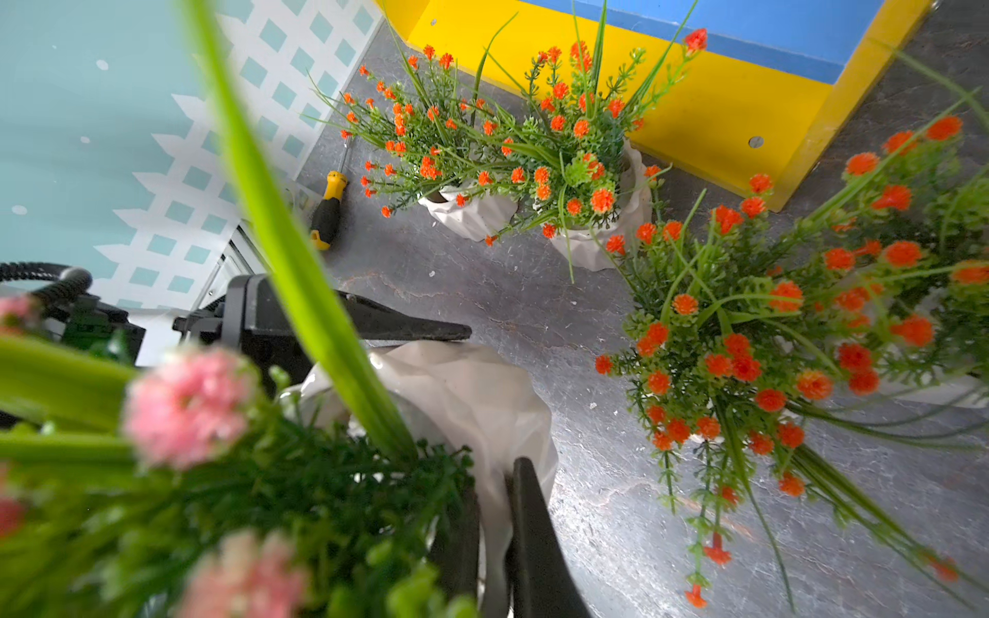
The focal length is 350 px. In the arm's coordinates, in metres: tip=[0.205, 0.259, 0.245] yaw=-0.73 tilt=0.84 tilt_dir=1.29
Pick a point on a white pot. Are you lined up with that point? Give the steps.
White pot: pixel (475, 222)
Spot straight below the gripper: (488, 496)
Gap right in the picture ~ -0.104 m
Gap up in the picture ~ 0.186 m
Picture right, in the arm's axes = (cos(yaw), sin(yaw)) = (cos(-0.73), sin(-0.73)) = (0.745, -0.667)
Picture up, in the arm's axes = (-sin(yaw), cos(yaw)) = (0.667, 0.745)
Move = gap right * picture right + gap up * picture up = -0.104 * (0.745, -0.667) + 0.186 * (0.667, 0.745) = (0.047, 0.208) m
Goal = tip + move = (0.205, 0.259) + (0.047, 0.208) = (0.252, 0.467) m
Distance to move = sqrt(0.047**2 + 0.208**2) = 0.213 m
Lined up (within 0.02 m)? 0.213 >= 0.02, so no
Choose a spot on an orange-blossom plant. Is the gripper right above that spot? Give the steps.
Orange-blossom plant: pixel (739, 384)
Spot straight below the gripper: (488, 496)
Gap right in the picture ~ 0.075 m
Gap up in the picture ~ 0.031 m
Picture right, in the arm's axes = (cos(yaw), sin(yaw)) = (cos(-0.73), sin(-0.73)) = (0.745, -0.667)
Picture up, in the arm's axes = (-sin(yaw), cos(yaw)) = (0.667, 0.745)
Move = gap right * picture right + gap up * picture up = 0.075 * (0.745, -0.667) + 0.031 * (0.667, 0.745) = (0.077, -0.027) m
Goal = tip + move = (0.205, 0.259) + (0.077, -0.027) = (0.282, 0.232) m
Distance to move = sqrt(0.077**2 + (-0.027)**2) = 0.082 m
Lined up (within 0.02 m)? 0.082 >= 0.02, so no
